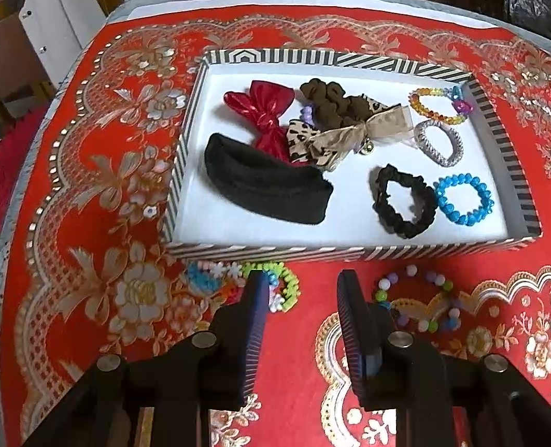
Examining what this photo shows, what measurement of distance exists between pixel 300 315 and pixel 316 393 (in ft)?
0.202

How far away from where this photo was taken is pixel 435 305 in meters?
0.235

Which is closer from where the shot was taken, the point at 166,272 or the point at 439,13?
the point at 166,272

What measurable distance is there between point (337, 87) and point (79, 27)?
77.8 cm

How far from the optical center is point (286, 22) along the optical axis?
1.324 ft

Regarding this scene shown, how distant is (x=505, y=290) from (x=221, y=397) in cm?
28.2

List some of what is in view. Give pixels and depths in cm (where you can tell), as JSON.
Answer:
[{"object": "leopard bow", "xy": [345, 138], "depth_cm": 26.9}, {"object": "black scrunchie", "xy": [403, 202], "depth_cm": 27.3}, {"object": "blue bead bracelet", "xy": [463, 200]}, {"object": "black hair band", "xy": [265, 187]}, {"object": "striped-rim white tray", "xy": [345, 251], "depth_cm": 22.2}, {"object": "red bow", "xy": [263, 109], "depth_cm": 29.3}]

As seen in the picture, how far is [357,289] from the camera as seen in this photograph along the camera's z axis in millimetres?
104

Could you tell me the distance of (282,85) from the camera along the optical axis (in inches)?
12.21

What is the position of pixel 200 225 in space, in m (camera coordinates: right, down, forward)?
(-0.063, 0.002, 0.263)

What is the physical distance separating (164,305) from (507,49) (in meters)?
0.667

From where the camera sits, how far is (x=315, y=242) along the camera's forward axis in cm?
25.8

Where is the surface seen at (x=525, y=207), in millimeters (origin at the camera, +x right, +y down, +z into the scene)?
(244, -11, 243)

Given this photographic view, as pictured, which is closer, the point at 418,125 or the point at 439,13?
the point at 418,125

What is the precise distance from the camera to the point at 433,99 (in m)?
0.334

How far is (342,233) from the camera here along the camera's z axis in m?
0.261

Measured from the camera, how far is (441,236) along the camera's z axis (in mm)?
259

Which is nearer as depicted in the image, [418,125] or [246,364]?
[246,364]
